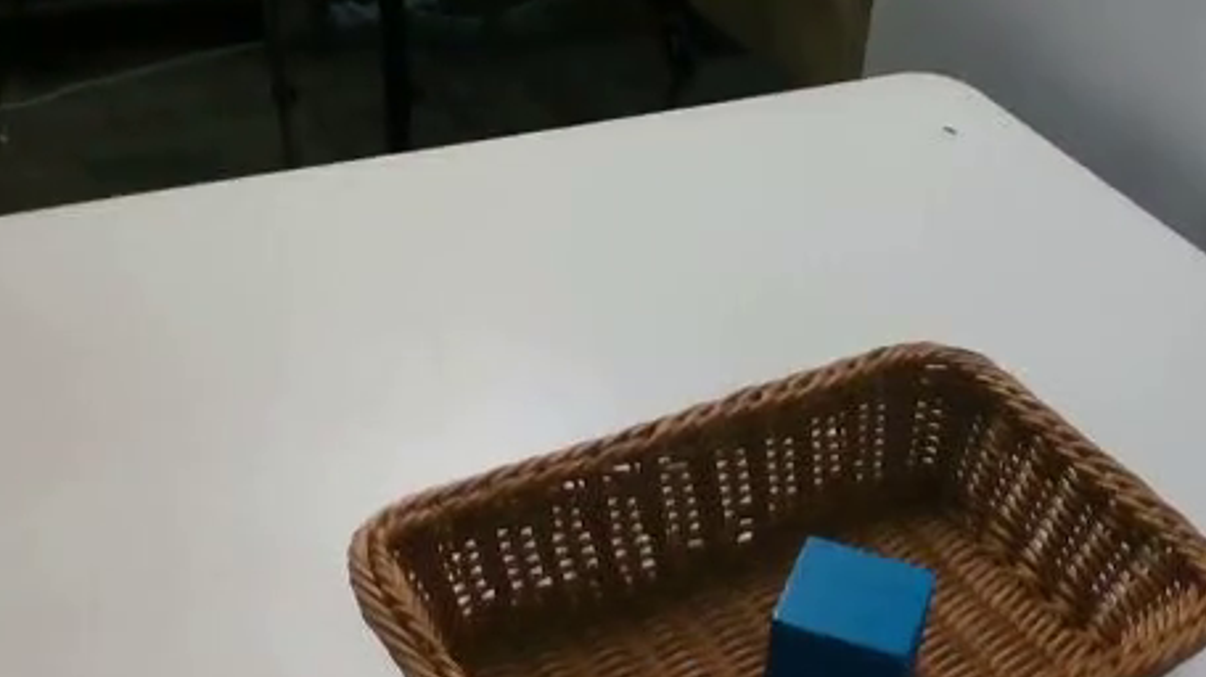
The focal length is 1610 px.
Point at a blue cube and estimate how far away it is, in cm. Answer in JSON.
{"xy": [847, 638], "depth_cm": 56.4}
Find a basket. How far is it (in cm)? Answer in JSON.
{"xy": [527, 519], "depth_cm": 61.7}
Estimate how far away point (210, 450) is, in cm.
70.2
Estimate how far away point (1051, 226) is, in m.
0.95
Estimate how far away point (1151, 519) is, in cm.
63.2
